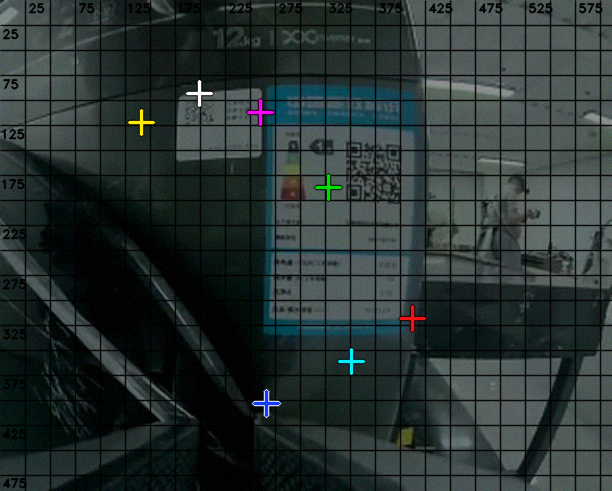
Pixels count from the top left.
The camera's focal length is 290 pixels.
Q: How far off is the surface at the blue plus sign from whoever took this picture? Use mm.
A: 133 mm
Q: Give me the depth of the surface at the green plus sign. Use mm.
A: 126 mm
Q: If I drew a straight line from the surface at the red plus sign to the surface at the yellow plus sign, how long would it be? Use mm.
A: 159 mm
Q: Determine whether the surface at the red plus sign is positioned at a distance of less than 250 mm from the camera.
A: yep
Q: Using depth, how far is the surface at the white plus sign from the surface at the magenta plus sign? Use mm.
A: 31 mm
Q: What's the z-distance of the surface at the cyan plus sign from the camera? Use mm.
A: 130 mm
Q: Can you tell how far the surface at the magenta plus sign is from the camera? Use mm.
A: 124 mm
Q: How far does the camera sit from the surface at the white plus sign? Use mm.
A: 122 mm
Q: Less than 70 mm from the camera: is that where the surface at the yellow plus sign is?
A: nope
